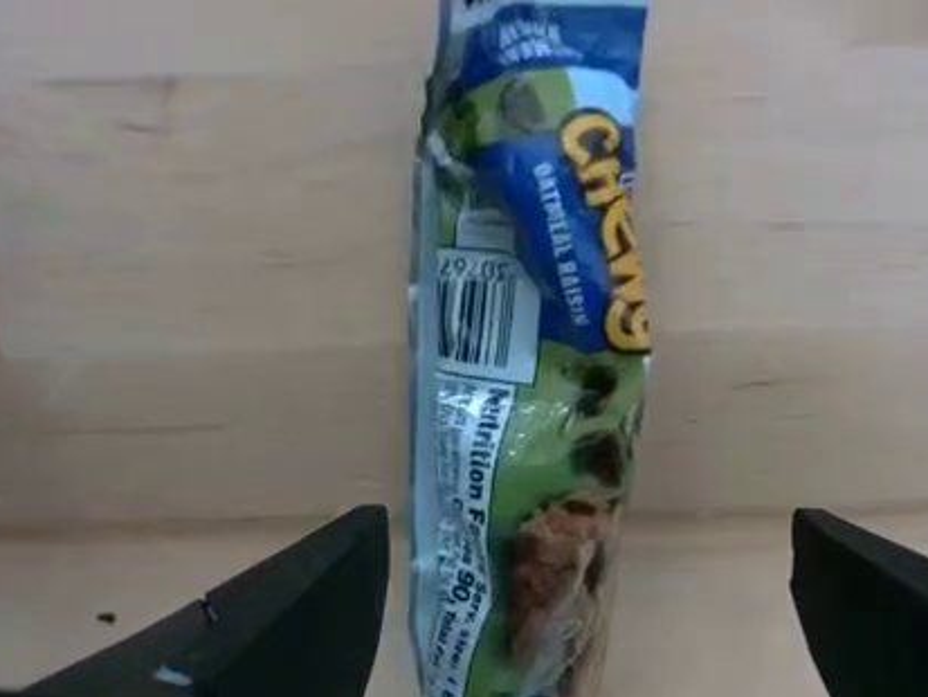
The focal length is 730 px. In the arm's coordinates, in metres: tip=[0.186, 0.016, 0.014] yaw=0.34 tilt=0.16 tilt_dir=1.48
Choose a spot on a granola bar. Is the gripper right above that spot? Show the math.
Granola bar: at (529, 405)
Going straight down, the gripper lands at: (590, 538)
Gap right in the picture ≈ -0.010 m
Gap up in the picture ≈ 0.020 m
Picture right, in the arm's axes = (cos(yaw), sin(yaw)) = (cos(0.34), sin(0.34)) = (0.943, 0.333)
Picture up, in the arm's axes = (-sin(yaw), cos(yaw)) = (-0.333, 0.943)
Move = gap right · picture right + gap up · picture up = -0.010 · (0.943, 0.333) + 0.020 · (-0.333, 0.943) = (-0.016, 0.016) m
Target = tip + move = (0.186, 0.016) + (-0.016, 0.016) = (0.170, 0.032) m
Distance to move = √((-0.016)² + 0.016²) = 0.023 m
Lined up (within 0.02 m)? 0.023 ≥ 0.02, so no
